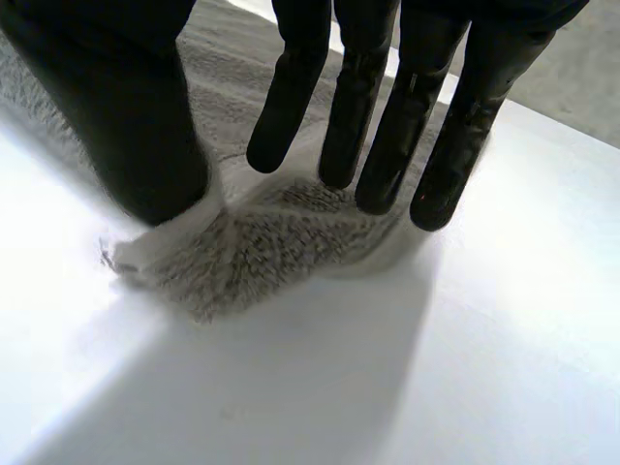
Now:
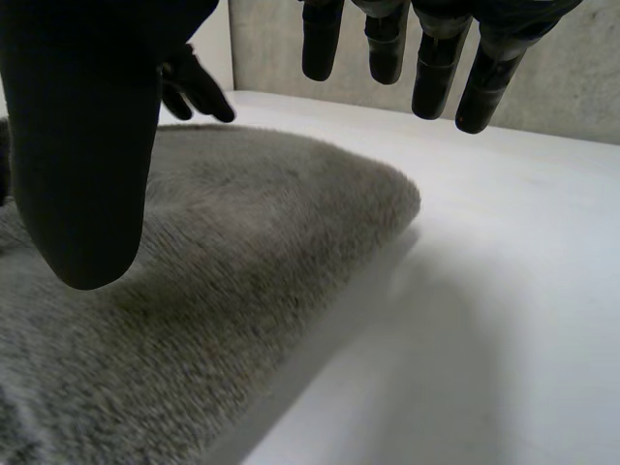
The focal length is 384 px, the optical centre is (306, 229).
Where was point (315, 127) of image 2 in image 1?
out of view
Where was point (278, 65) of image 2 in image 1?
out of view
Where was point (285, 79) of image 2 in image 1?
out of view
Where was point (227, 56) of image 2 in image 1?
out of view
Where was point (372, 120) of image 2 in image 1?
out of view
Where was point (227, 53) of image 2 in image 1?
out of view
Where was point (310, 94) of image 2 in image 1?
out of view
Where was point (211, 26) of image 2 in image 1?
out of view
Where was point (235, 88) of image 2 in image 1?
out of view
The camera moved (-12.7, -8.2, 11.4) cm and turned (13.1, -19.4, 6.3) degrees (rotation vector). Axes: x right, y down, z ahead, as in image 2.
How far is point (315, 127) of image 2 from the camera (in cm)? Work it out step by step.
Match in image 1: out of view, so can't triangulate
Estimated depth ≈ 57.7 cm
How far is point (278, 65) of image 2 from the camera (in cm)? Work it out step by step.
Match in image 1: out of view, so can't triangulate
Estimated depth ≈ 81.4 cm
